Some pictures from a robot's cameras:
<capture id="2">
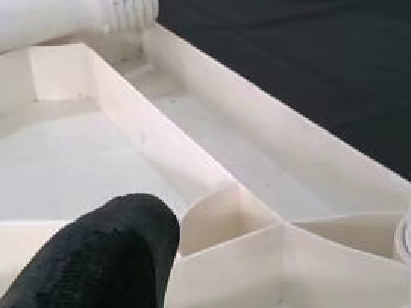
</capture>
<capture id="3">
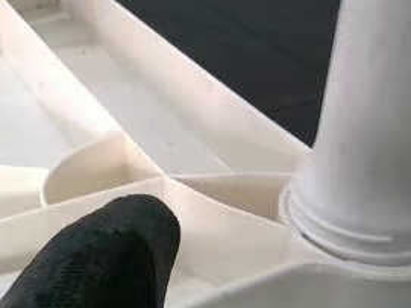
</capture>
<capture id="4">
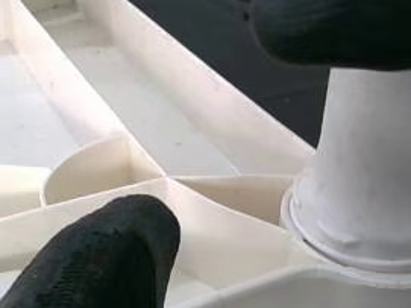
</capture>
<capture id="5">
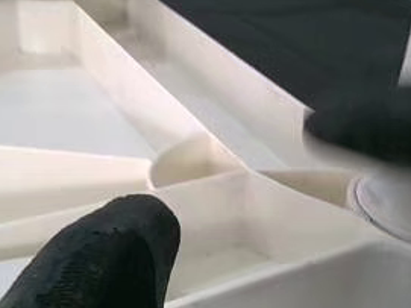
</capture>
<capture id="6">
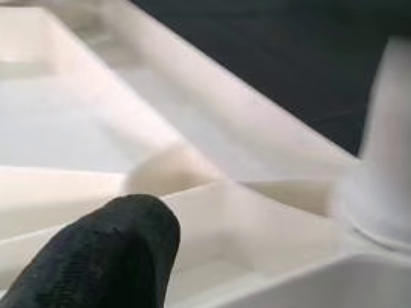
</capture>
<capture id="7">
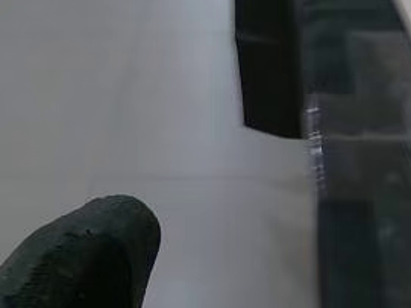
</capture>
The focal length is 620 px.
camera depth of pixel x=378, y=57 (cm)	24.2
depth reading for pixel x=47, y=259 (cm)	7.8
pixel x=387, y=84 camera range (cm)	22.9
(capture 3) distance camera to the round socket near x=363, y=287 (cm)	16.0
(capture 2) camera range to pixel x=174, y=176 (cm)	28.4
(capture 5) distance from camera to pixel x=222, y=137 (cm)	30.2
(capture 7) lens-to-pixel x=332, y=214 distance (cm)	18.8
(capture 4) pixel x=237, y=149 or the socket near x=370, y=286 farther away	pixel x=237, y=149
